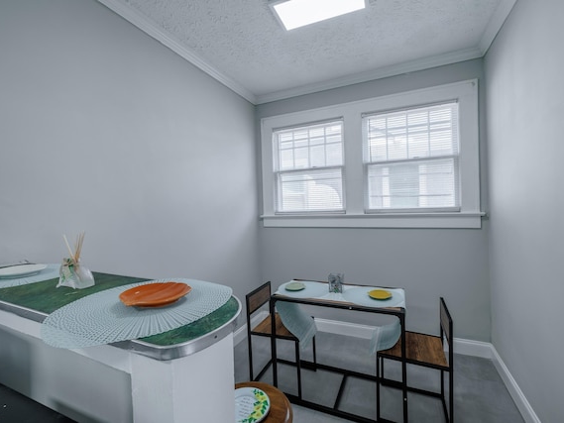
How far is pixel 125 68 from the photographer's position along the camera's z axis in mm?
1806

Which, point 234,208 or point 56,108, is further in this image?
point 234,208

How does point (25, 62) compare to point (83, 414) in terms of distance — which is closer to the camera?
point (83, 414)

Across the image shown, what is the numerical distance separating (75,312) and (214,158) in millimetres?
2081

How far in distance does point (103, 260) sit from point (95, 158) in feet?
2.05

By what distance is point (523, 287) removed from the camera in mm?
1655

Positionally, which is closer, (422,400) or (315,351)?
(422,400)

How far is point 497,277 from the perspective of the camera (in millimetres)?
2120

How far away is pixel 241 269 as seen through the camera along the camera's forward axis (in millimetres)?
2922

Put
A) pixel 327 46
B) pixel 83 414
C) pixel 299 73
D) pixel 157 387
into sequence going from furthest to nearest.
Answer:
pixel 299 73
pixel 327 46
pixel 83 414
pixel 157 387

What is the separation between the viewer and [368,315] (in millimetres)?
2702

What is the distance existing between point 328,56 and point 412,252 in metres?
2.05

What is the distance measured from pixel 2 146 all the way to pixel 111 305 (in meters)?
1.17

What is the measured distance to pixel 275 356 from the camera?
191 centimetres

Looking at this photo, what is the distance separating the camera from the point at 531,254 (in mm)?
1538

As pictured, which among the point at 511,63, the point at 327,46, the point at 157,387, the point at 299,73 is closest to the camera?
the point at 157,387

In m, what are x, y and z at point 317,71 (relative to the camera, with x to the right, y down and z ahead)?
(0.37, -1.43, 2.64)

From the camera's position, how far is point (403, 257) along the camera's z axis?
2589mm

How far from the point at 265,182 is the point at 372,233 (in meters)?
1.41

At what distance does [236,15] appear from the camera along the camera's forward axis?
186 centimetres

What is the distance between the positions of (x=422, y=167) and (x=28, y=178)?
296 centimetres

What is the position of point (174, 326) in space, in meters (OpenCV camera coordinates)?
(-0.23, 0.24, 0.56)

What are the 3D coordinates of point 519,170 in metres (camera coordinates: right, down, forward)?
(1.59, -0.27, 1.67)
